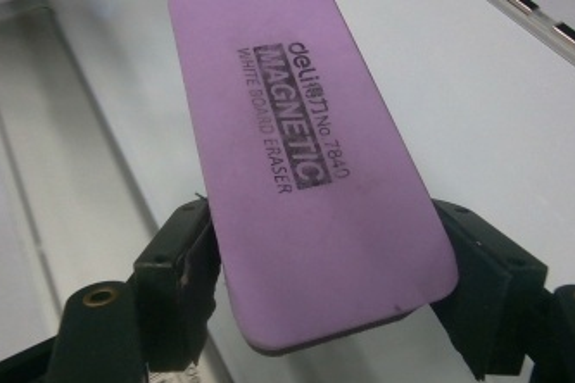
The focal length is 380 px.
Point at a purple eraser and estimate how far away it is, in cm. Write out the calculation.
Pixel: (335, 245)
Endpoints: (206, 180), (400, 136)
Span in the image = sqrt((400 - 206)^2 + (180 - 136)^2) = 199 px
Real span: about 4.2 cm
Distance = focal length * real span / span in the image = 380 * 4.2 / 199 = 8.0 cm
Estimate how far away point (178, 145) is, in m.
0.184
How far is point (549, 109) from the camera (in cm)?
18.9
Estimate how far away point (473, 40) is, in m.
0.213
